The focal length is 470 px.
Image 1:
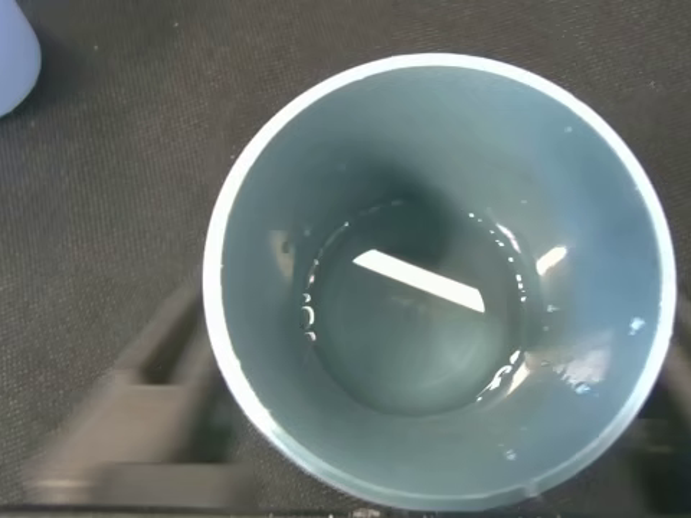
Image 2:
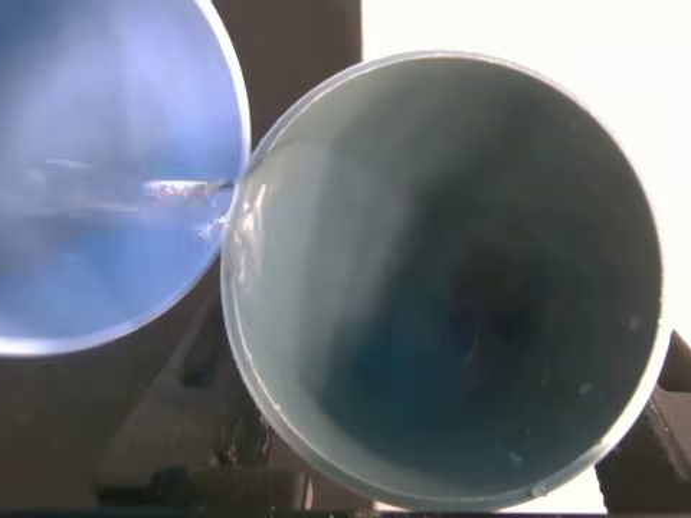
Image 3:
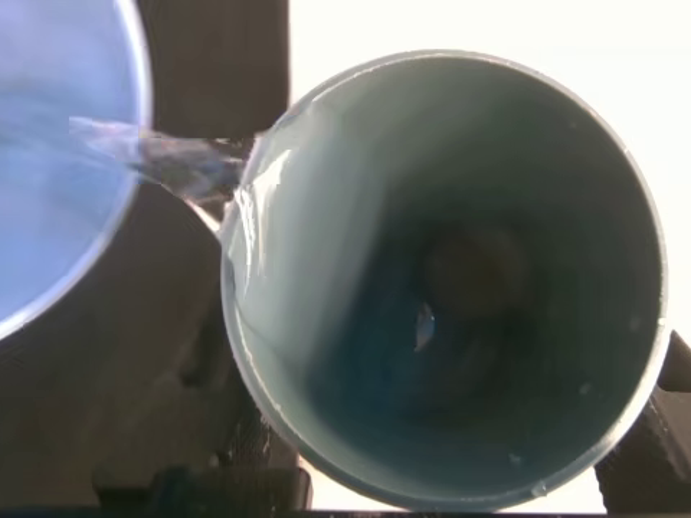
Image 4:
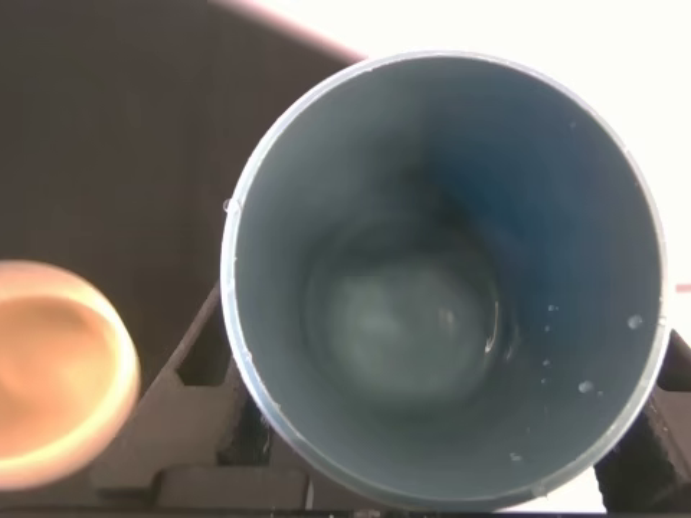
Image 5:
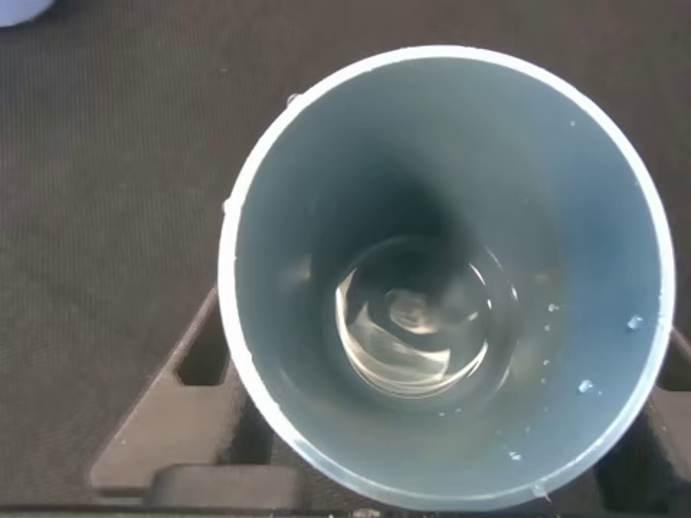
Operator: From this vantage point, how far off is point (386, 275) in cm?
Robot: 16.6
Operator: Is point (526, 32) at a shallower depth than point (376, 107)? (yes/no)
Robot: no
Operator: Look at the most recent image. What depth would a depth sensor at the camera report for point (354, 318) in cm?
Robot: 16.3
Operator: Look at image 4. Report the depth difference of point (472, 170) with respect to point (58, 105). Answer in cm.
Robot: -20.1
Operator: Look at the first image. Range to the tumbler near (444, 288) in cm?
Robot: 15.6
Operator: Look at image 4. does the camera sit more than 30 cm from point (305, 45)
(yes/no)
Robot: yes
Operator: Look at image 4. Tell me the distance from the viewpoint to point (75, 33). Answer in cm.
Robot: 31.2
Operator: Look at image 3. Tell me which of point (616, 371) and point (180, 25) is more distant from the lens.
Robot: point (180, 25)
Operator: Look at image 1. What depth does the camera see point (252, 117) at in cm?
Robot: 18.6
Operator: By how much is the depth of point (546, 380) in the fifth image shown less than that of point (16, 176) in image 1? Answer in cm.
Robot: 8.8
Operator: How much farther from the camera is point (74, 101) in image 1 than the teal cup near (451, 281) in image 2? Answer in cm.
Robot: 6.1
